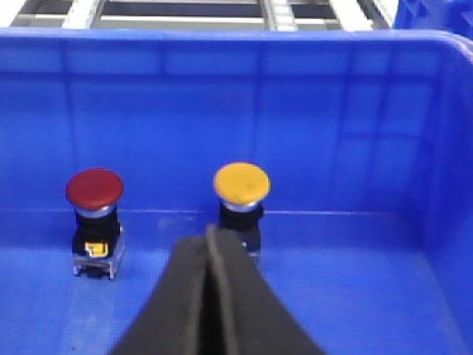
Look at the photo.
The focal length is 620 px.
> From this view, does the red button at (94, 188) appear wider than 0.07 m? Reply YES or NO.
NO
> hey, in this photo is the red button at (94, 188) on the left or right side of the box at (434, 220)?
left
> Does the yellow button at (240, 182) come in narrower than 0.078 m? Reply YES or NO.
YES
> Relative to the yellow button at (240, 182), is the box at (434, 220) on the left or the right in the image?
right
